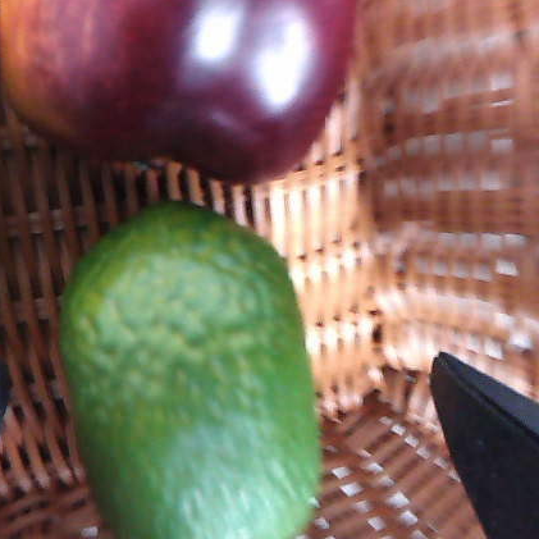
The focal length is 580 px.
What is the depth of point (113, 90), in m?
0.093
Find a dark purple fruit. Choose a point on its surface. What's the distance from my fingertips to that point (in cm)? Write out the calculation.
Where the fingertips would meet: at (227, 372), depth ≈ 12.3 cm
Dark purple fruit: at (186, 40), depth ≈ 8.9 cm
Ahead = object depth − fingertip depth = 8.9 − 12.3 = -3.4 cm
Right of the fingertips ≈ -0.6 cm
Down from the fingertips ≈ -5.9 cm
Distance = √(ahead² + right² + down²) = √((-3.4)² + (-0.6)² + (-5.9)²) = 6.8 cm
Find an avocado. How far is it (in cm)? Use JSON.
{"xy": [186, 373], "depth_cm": 9.9}
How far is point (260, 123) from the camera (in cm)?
10.0
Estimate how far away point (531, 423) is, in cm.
9.0
